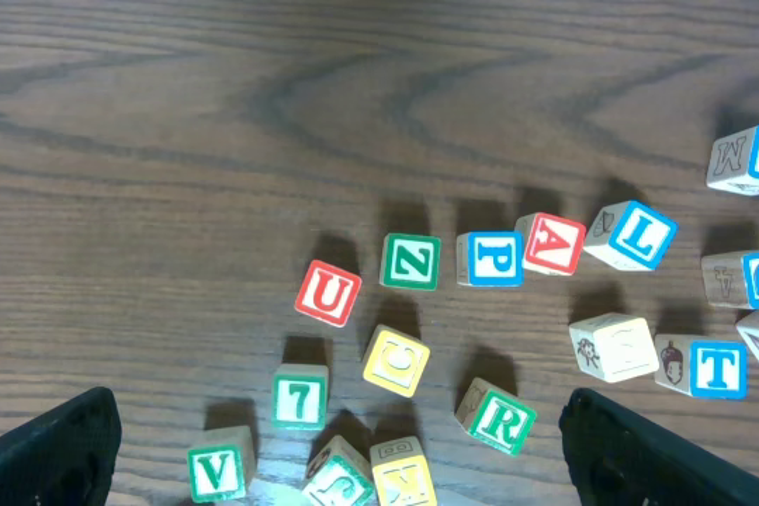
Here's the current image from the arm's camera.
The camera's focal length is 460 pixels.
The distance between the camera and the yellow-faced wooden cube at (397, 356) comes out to 10 in.
